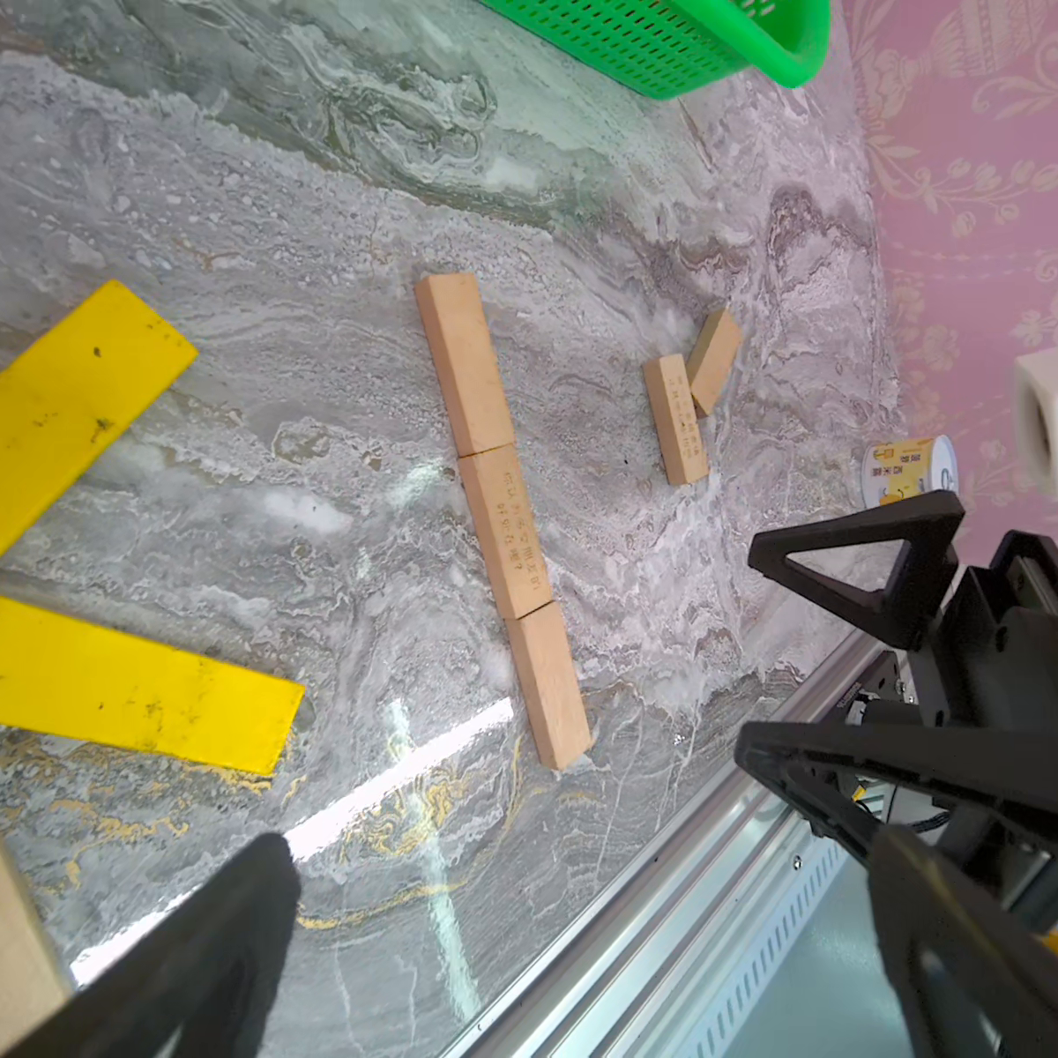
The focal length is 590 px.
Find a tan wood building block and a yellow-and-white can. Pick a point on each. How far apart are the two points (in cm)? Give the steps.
Tan wood building block: at (452, 310), depth ≈ 26.5 cm
Yellow-and-white can: at (905, 468), depth ≈ 55.2 cm
Difference across the image ≈ 36.0 cm
Depth difference = 55.2 - 26.5 = 28.7 cm
Total distance = √(difference across the image² + depth difference²) = √(36.0² + 28.7²) = 46.0 cm
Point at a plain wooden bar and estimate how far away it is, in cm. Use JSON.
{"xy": [664, 372], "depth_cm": 36.2}
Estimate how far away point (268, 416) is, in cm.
22.5
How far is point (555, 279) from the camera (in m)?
0.325
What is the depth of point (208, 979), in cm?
7.4
